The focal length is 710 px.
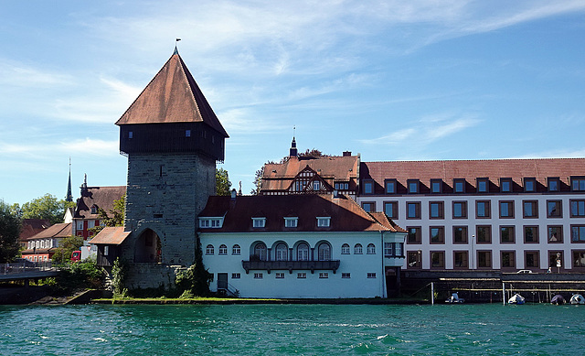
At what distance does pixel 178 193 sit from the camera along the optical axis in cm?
6056

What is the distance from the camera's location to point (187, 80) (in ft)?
207

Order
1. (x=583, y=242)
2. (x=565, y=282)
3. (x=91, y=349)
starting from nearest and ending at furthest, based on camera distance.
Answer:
(x=91, y=349) < (x=565, y=282) < (x=583, y=242)

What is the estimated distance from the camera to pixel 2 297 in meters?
56.7

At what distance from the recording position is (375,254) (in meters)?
57.6

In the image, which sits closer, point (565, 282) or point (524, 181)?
point (565, 282)

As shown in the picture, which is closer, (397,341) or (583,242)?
(397,341)

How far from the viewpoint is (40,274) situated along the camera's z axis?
194 ft

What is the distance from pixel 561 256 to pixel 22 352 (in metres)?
53.1

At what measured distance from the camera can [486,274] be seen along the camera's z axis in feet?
193

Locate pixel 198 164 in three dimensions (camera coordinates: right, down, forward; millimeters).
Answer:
(-8122, -1189, 61375)

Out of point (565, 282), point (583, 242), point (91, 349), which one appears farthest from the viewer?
point (583, 242)

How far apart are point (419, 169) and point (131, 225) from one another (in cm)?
3134

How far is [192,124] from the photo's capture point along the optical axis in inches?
2382

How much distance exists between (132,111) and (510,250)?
1530 inches

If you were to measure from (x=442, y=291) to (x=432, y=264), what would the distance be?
48.3ft

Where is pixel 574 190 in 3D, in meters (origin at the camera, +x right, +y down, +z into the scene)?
(28.21, 1.28, 70.81)

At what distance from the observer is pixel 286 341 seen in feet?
119

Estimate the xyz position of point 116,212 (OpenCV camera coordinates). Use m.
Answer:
(-17.93, 3.54, 72.12)

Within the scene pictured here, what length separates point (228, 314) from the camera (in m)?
48.1

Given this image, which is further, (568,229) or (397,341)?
(568,229)

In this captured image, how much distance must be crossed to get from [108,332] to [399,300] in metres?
24.1

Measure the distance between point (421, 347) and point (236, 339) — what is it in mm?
9686
